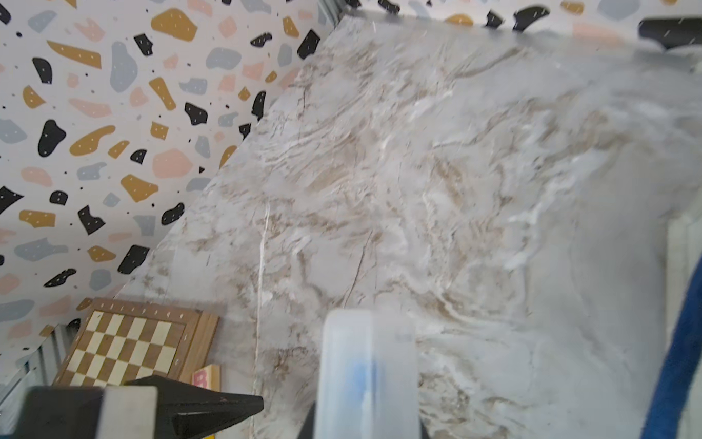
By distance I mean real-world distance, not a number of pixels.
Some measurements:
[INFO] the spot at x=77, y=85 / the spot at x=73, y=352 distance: 14 inches.
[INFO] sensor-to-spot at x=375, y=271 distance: 15 inches.
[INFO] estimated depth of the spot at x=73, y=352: 20 inches.
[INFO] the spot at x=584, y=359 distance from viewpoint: 10 inches.
